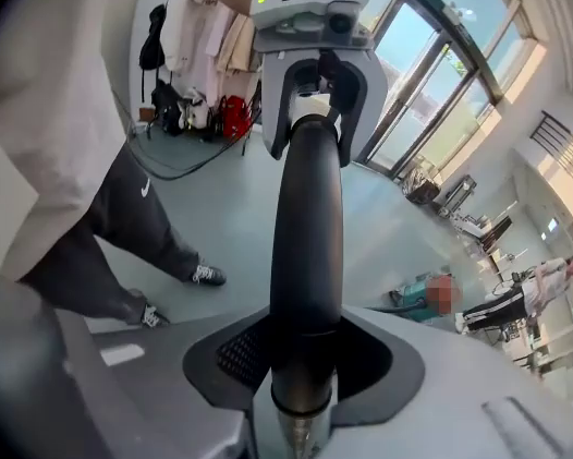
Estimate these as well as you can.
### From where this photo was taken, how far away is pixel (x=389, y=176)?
2.6 meters

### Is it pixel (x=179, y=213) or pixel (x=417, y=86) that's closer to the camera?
pixel (x=179, y=213)

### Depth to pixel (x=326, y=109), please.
1.8 meters

